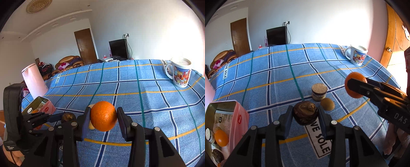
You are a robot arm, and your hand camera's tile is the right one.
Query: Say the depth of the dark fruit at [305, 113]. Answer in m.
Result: 0.101 m.
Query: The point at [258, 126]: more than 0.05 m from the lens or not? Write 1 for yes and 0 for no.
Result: 1
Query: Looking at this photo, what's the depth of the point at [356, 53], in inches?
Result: 11.5 in.
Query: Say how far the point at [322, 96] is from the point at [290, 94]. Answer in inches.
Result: 2.9 in.
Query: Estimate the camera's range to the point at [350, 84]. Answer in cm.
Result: 10.4 cm.
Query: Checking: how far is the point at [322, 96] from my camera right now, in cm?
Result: 15.5 cm.
